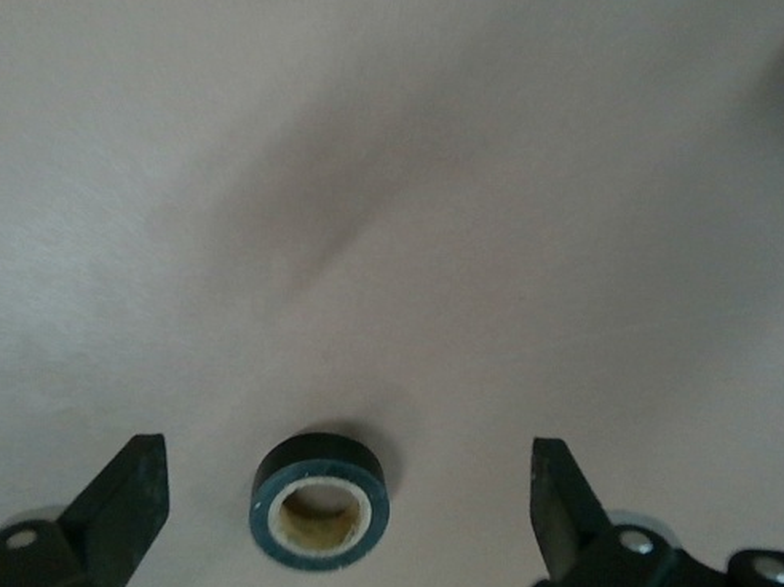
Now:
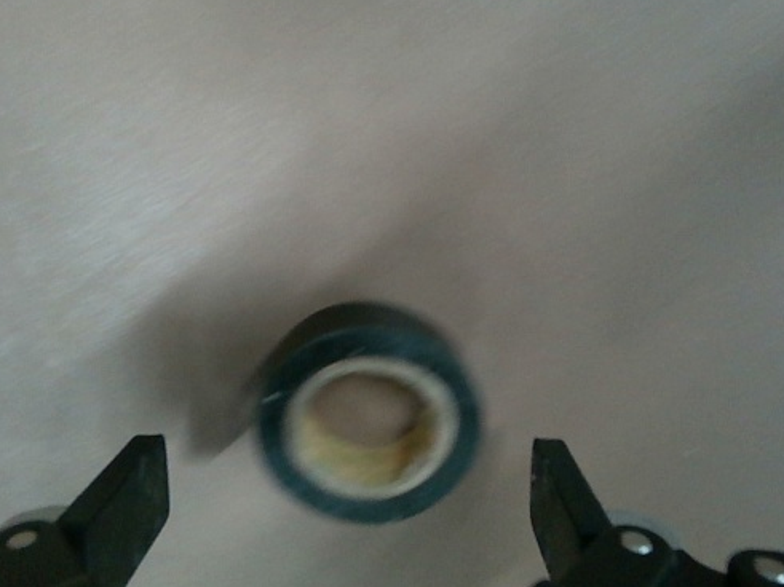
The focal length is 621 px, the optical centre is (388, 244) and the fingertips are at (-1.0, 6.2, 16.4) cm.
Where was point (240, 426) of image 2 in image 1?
[237, 515]
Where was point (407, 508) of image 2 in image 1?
[347, 560]
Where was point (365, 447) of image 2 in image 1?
[318, 522]
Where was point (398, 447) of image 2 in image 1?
[338, 521]
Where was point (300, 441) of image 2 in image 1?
[278, 527]
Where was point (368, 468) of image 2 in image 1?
[320, 536]
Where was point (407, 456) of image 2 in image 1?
[345, 528]
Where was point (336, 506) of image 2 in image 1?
[302, 564]
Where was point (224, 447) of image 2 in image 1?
[228, 529]
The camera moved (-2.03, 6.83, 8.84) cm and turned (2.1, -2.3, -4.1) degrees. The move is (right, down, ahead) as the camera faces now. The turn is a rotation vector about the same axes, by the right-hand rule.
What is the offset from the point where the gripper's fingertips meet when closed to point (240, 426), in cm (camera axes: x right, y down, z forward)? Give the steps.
In image 1: (237, 515)
Lens distortion: small
Without the rotation = (237, 515) rotated by (-2.1, 2.3, 4.1) degrees = (241, 529)
Parallax in y = 529 - 426 = 103 px
Pixels from centre = 529 - 244 = 285 px
Depth = (focal length * move down - pixels from centre * move ahead) / parallax = (621 * 6.83 - 285 * 8.84) / 103 = (4241.43 - 2519.4) / 103 = 1722.03 / 103 = 16.7 cm
Right of the camera = (x - centre x) * depth / focal length = (240 - 388) * 16.7 / 621 = -4.0 cm
Down from the camera = (y - centre y) * depth / focal length = (426 - 244) * 16.7 / 621 = 4.9 cm
From the fingertips = (right, down, depth) - fingertips = (-4.0, 4.9, 16.7) - (-1.0, 6.2, 16.4) = (-3.0, -1.3, 0.3) cm
Would closing now pinch that exact spot? maybe
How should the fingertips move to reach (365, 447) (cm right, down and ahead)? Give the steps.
In image 1: (318, 522)
Lens distortion: small
Without the rotation = (318, 522) rotated by (-2.1, 2.3, 4.1) degrees = (321, 544)
Parallax in y = 544 - 447 = 97 px
Pixels from centre = 544 - 244 = 300 px
Depth = (focal length * move down - pixels from centre * move ahead) / parallax = (621 * 6.83 - 300 * 8.84) / 97 = (4241.43 - 2652) / 97 = 1589.43 / 97 = 16.4 cm
Right of the camera = (x - centre x) * depth / focal length = (365 - 388) * 16.4 / 621 = -0.6 cm
Down from the camera = (y - centre y) * depth / focal length = (447 - 244) * 16.4 / 621 = 5.4 cm
From the fingertips = (right, down, depth) - fingertips = (-0.6, 5.4, 16.4) - (-1.0, 6.2, 16.4) = (0.4, -0.8, 0.0) cm
Would closing now pinch that exact spot? yes
